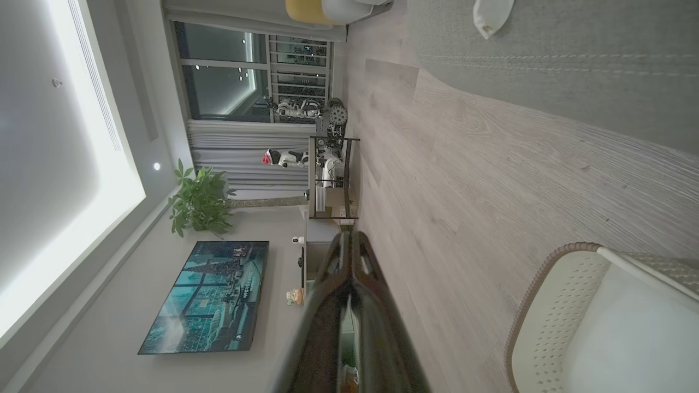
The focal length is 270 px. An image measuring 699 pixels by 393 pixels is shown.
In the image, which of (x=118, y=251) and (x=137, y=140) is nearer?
(x=118, y=251)

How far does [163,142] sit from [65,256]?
181.2cm

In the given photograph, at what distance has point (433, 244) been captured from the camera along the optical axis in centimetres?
106.1

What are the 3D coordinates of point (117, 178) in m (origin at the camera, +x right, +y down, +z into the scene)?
(-2.635, -0.222, 3.052)

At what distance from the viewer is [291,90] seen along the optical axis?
143.63 inches

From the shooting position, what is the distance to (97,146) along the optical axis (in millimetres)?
2814

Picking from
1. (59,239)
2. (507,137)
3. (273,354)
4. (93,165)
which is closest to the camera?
(507,137)

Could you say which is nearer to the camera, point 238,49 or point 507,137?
point 507,137

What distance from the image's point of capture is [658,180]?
36.3cm

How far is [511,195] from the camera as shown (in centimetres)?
64.6

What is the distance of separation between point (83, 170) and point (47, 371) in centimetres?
180.5

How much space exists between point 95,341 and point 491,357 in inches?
103.46

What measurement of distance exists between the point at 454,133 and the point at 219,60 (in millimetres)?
3629

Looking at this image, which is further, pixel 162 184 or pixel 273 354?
pixel 162 184

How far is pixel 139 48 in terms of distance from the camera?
310.3cm

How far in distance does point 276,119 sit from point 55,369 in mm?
3173

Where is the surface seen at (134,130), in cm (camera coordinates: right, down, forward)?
(-254.7, -80.2, 318.5)

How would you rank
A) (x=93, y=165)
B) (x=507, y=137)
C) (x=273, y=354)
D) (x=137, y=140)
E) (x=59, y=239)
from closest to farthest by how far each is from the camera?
(x=507, y=137) < (x=273, y=354) < (x=59, y=239) < (x=93, y=165) < (x=137, y=140)

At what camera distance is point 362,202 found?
2.361 meters

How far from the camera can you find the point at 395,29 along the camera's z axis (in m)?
1.447

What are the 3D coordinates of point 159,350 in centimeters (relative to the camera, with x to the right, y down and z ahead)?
(-128.4, 104.0, 182.4)

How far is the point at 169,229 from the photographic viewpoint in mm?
3020

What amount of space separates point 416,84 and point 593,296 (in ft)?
3.351
